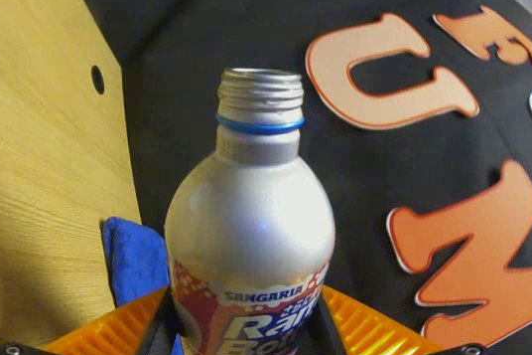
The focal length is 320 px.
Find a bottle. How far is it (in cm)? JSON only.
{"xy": [247, 235], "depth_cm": 8.6}
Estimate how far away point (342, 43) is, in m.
0.548
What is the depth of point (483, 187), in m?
0.371
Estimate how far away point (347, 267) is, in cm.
37.4
